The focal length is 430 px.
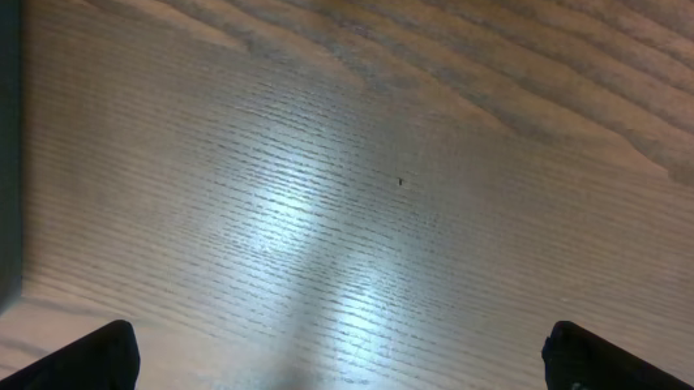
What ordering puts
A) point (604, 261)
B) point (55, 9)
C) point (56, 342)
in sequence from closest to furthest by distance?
point (55, 9) < point (604, 261) < point (56, 342)

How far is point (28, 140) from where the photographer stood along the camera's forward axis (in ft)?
0.74

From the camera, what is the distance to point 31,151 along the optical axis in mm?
228

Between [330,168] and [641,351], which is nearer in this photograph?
[330,168]

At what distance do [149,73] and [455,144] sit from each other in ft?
0.52

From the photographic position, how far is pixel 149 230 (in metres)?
0.24

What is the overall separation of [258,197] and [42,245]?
141 mm

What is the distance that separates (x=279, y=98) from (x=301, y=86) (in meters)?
0.01

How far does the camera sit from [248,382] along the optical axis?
0.28m

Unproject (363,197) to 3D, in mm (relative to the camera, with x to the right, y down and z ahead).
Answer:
(9, 1, 229)

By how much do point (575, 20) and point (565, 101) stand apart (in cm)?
3.6

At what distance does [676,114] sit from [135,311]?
321mm

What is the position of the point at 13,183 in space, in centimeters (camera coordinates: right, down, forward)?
(-18.1, -0.6, 22.4)

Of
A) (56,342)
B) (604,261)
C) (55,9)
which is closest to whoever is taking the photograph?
(55,9)

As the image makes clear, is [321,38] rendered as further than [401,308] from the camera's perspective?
No

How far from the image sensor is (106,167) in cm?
23.0

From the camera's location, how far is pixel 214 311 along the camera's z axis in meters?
0.26

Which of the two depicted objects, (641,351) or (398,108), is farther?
(641,351)

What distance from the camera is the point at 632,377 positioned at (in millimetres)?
68

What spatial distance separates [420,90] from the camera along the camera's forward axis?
0.21 meters

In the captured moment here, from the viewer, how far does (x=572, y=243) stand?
23.4 cm

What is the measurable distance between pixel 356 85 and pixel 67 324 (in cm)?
24.5

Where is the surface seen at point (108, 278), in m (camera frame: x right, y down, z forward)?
(-0.148, 0.052, 0.258)
